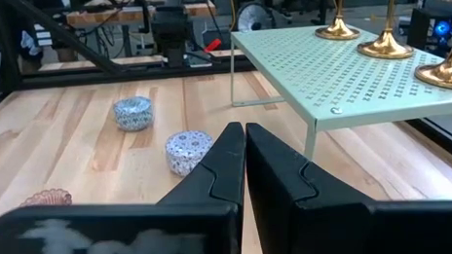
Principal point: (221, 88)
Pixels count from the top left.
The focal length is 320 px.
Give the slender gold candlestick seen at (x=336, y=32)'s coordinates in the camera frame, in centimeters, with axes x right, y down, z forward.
(18.0, -8.3, 49.1)
